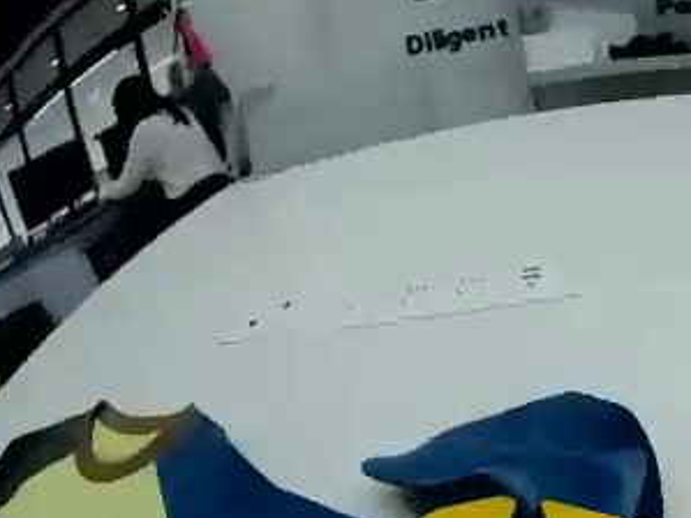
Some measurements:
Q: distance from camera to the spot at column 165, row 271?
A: Its depth is about 67.2 centimetres.
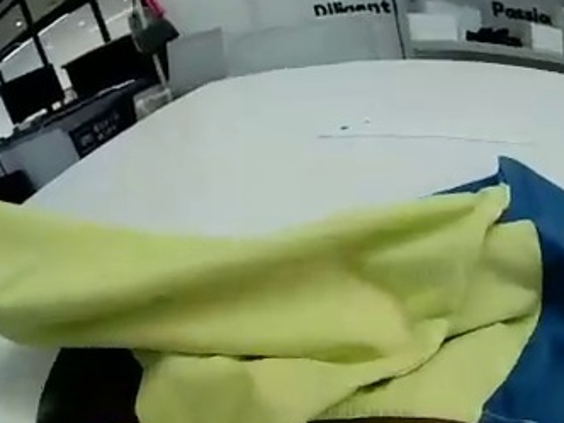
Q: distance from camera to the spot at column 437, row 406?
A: Its depth is about 11.8 centimetres.
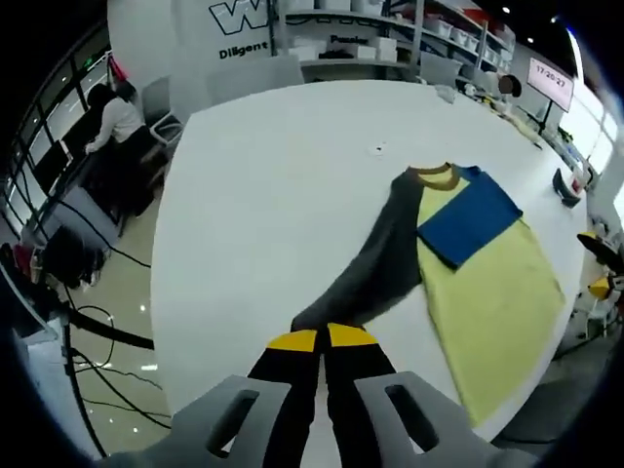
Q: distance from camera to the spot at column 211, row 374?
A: Its depth is about 18.2 centimetres.
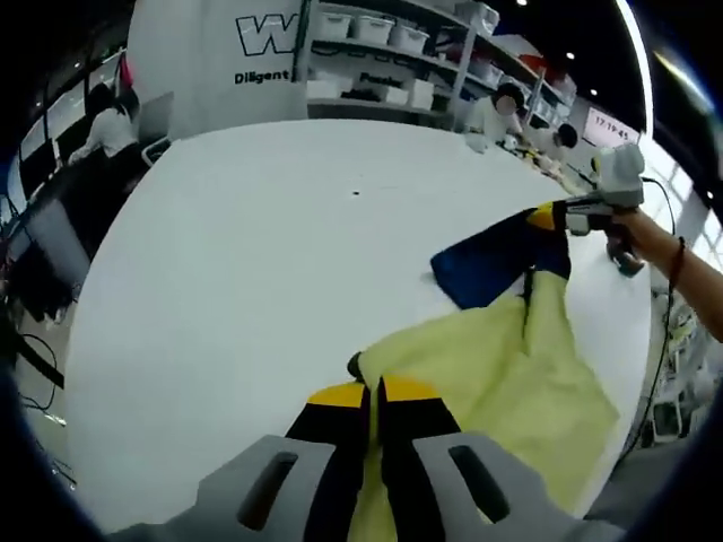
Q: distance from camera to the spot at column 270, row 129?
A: Its depth is about 62.1 centimetres.
